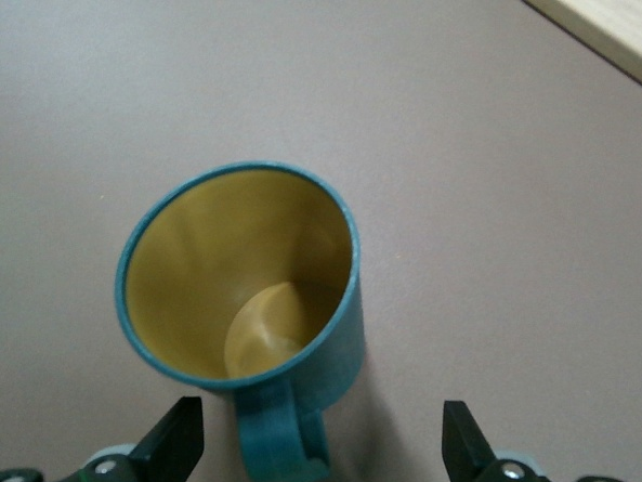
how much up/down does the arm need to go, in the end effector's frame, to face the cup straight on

Looking through the wrist camera, the vertical separation between the gripper's forward line and the cup is 4.5 cm up.

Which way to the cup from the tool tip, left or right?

Horizontally, the cup is offset from the gripper to the left.

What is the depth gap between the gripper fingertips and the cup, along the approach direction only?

The fingertips would draw level with the cup after a forward move of 4.5 cm.

